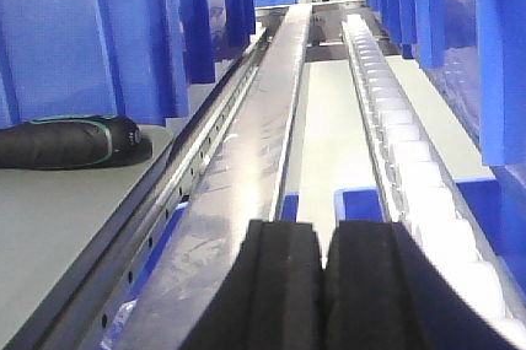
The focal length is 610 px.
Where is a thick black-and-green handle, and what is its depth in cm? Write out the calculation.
Pixel: (48, 144)
Endpoints: (48, 119), (50, 170)
Size in pixels = √((50 - 48)² + (170 - 119)²) = 51 px
Physical size ≈ 3.1 cm
Depth = focal length · physical size / size in pixels = 610 · 3.1 / 51 = 37.1 cm
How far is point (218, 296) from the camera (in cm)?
8.4
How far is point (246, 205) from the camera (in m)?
0.323
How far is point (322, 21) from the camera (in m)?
0.997
